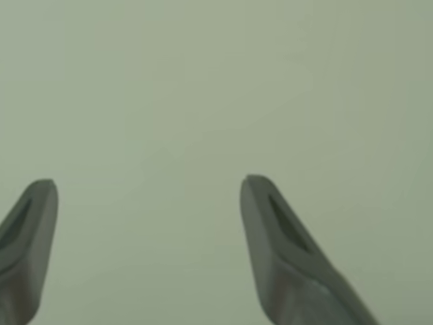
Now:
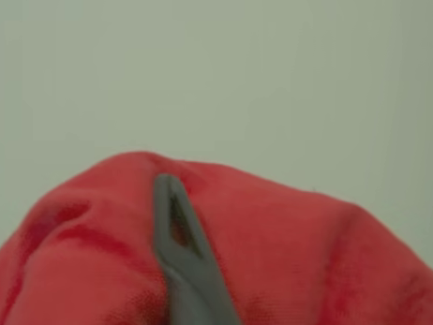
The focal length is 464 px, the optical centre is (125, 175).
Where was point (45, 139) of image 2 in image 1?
out of view
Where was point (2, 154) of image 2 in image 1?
[265, 2]
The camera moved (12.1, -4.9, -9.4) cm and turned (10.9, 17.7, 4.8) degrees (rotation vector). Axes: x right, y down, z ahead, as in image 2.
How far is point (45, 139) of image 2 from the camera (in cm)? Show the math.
In image 1: out of view, so can't triangulate
Depth by eye ≈ 53.2 cm
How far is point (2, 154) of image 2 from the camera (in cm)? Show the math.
In image 1: (265, 2)
Lens distortion: small
Without the rotation = (265, 2) rotated by (-10.9, -17.7, -4.8) degrees = (104, 98)
Disparity in x = 104 - 2 = 102 px
Pixels from centre = 104 - 125 = -21 px
Depth = (focal length * move right - pixels from centre * move ahead) / disparity = (464 * 12.1 - (-21) * (-9.4)) / 102 = (5614.4 - 197.4) / 102 = 5417 / 102 = 53.1 cm
